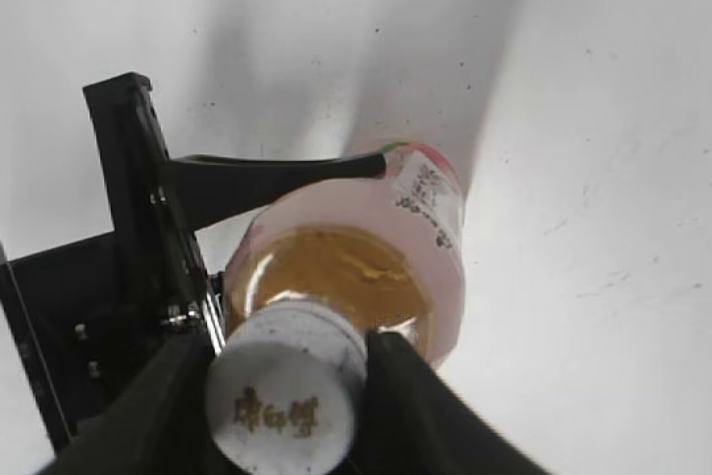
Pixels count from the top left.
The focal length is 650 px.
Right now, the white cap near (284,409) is 14 millimetres from the gripper tips.
